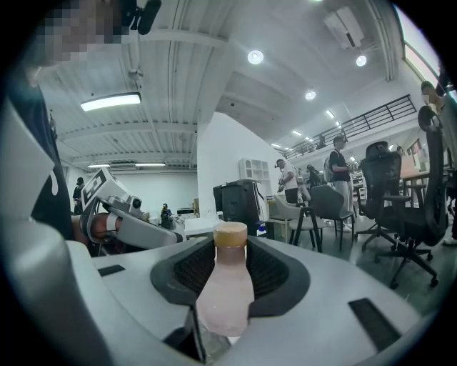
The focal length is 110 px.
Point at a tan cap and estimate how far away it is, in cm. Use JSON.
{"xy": [231, 234], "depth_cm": 9.4}
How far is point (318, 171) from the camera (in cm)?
284.4
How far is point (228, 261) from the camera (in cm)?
9.4
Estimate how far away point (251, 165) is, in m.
3.140
